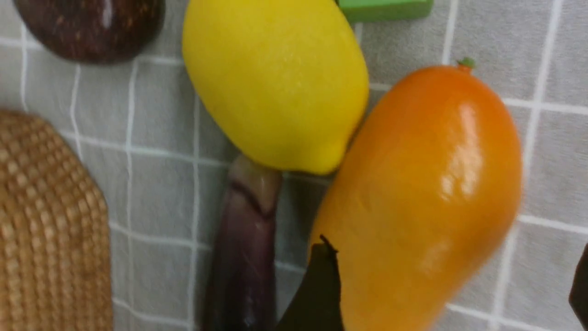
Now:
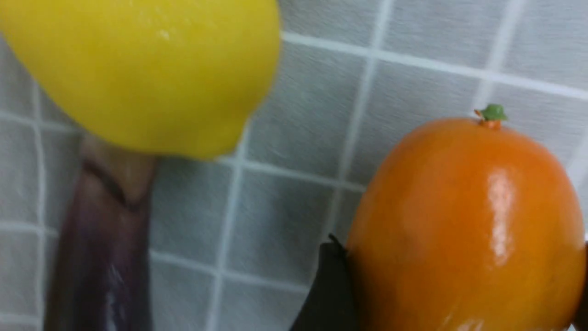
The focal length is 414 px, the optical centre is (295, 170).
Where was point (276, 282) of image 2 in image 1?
hidden
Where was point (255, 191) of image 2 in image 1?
hidden
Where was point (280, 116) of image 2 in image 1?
hidden
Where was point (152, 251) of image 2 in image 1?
[278, 260]
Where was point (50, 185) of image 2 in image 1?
[203, 207]
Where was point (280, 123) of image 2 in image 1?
hidden
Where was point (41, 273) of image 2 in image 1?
[192, 280]
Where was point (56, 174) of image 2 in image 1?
[207, 199]
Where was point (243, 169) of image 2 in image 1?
hidden
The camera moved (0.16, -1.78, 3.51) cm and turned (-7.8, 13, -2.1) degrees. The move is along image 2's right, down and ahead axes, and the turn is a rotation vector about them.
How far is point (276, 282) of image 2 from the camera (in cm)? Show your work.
Match in image 1: hidden, so can't triangulate
Depth by eye: about 17.1 cm
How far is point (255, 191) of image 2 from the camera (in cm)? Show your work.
Match in image 1: hidden, so can't triangulate
Depth by eye: about 15.9 cm
